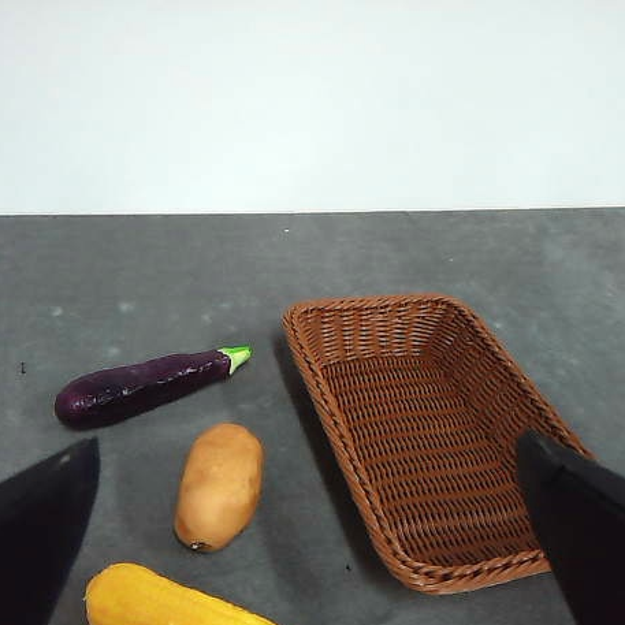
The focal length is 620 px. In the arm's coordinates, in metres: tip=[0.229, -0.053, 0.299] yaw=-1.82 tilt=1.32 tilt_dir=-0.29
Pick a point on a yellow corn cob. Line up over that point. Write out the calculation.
Yellow corn cob: at (183, 620)
Where the gripper would land: below the image
Gap right in the image: about -0.035 m
Gap up in the image: about 0.102 m
Image right, in the arm's axes = (cos(yaw), sin(yaw)) = (cos(-1.82), sin(-1.82)) = (-0.247, -0.969)
Image up, in the arm's axes = (-sin(yaw), cos(yaw)) = (0.969, -0.247)
Move = gap right * image right + gap up * image up = -0.035 * (-0.247, -0.969) + 0.102 * (0.969, -0.247) = (0.107, 0.009) m
Goal = tip + move = (0.229, -0.053) + (0.107, 0.009) = (0.336, -0.044) m
Distance to move = sqrt(0.107^2 + 0.009^2) = 0.107 m
Already lined up (within 0.02 m)? 0.107 >= 0.02, so no
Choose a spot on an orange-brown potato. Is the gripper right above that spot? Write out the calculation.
Orange-brown potato: at (222, 486)
Where the gripper would land: below the image
Gap right in the image: about -0.025 m
Gap up in the image: about 0.187 m
Image right, in the arm's axes = (cos(yaw), sin(yaw)) = (cos(-1.82), sin(-1.82)) = (-0.247, -0.969)
Image up, in the arm's axes = (-sin(yaw), cos(yaw)) = (0.969, -0.247)
Move = gap right * image right + gap up * image up = -0.025 * (-0.247, -0.969) + 0.187 * (0.969, -0.247) = (0.187, -0.022) m
Goal = tip + move = (0.229, -0.053) + (0.187, -0.022) = (0.416, -0.075) m
Distance to move = sqrt(0.187^2 + (-0.022)^2) = 0.188 m
Lined up (within 0.02 m)? 0.188 >= 0.02, so no
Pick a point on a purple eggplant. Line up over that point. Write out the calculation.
Purple eggplant: at (142, 383)
Where the gripper would land: below the image
Gap right in the image: about -0.101 m
Gap up in the image: about 0.300 m
Image right, in the arm's axes = (cos(yaw), sin(yaw)) = (cos(-1.82), sin(-1.82)) = (-0.247, -0.969)
Image up, in the arm's axes = (-sin(yaw), cos(yaw)) = (0.969, -0.247)
Move = gap right * image right + gap up * image up = -0.101 * (-0.247, -0.969) + 0.300 * (0.969, -0.247) = (0.316, 0.024) m
Goal = tip + move = (0.229, -0.053) + (0.316, 0.024) = (0.545, -0.029) m
Distance to move = sqrt(0.316^2 + 0.024^2) = 0.317 m
Already lined up (within 0.02 m)? 0.317 >= 0.02, so no
